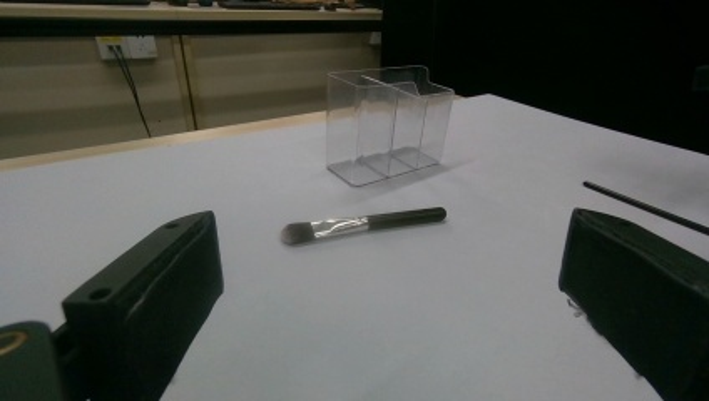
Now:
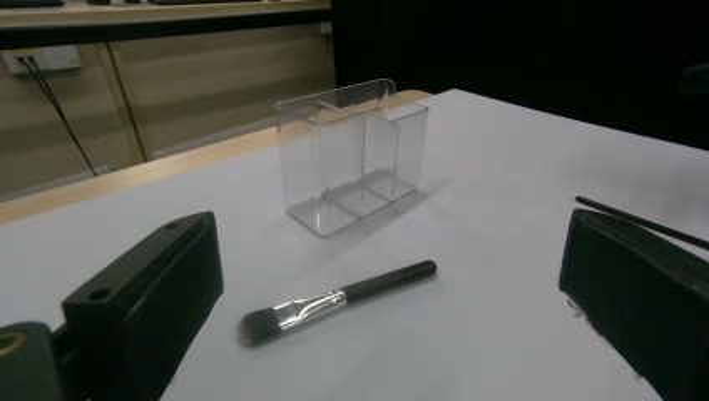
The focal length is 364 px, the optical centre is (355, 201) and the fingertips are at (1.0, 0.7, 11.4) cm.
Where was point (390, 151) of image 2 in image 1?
[417, 129]
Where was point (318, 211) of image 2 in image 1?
[353, 169]
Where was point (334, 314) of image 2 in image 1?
[357, 235]
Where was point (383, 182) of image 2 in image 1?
[410, 156]
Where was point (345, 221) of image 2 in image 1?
[374, 177]
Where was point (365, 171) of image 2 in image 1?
[394, 145]
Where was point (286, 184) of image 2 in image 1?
[329, 144]
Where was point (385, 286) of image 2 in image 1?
[401, 221]
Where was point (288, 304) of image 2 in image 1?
[321, 222]
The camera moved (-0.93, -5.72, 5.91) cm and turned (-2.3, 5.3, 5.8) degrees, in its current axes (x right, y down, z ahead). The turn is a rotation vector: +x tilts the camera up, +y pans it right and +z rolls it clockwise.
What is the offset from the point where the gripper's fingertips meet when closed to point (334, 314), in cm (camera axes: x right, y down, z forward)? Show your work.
Match in image 1: (357, 235)
Lens distortion: small
Corrected for the turn = (357, 235) rotated by (2.3, -5.3, -5.8) degrees = (326, 222)
Parallax in y = 222 − 314 = -92 px
Pixels from centre = 222 − 201 = 21 px
Depth = (focal length × move down − pixels from centre × move ahead) / parallax = (364 × (-5.72) − 21 × 5.91) / (-92) = (-2082.08 − 124.11) / (-92) = -2206.19 / (-92) = 24.0 cm
Right of the camera = (x − centre x) × depth / focal length = (334 − 355) × 24.0 / 364 = -1.4 cm
Down from the camera = (y − centre y) × depth / focal length = (314 − 201) × 24.0 / 364 = 7.5 cm
Offset = (right, down, depth) − fingertips = (-1.4, 7.5, 24.0) − (1.0, 0.7, 11.4) = (-2.4, 6.8, 12.6) cm
Between the fingers? no
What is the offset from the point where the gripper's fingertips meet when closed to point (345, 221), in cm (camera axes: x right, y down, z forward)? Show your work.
Match in image 1: (374, 177)
Lens distortion: small
Corrected for the turn = (374, 177) rotated by (2.3, -5.3, -5.8) degrees = (337, 162)
Parallax in y = 162 − 221 = -59 px
Pixels from centre = 162 − 201 = -39 px
Depth = (focal length × move down − pixels from centre × move ahead) / parallax = (364 × (-5.72) − (-39) × 5.91) / (-59) = (-2082.08 − (-230.49)) / (-59) = -1851.59 / (-59) = 31.4 cm
Right of the camera = (x − centre x) × depth / focal length = (345 − 355) × 31.4 / 364 = -0.9 cm
Down from the camera = (y − centre y) × depth / focal length = (221 − 201) × 31.4 / 364 = 1.7 cm
Offset = (right, down, depth) − fingertips = (-0.9, 1.7, 31.4) − (1.0, 0.7, 11.4) = (-1.9, 1.0, 20.0) cm
Between the fingers? no
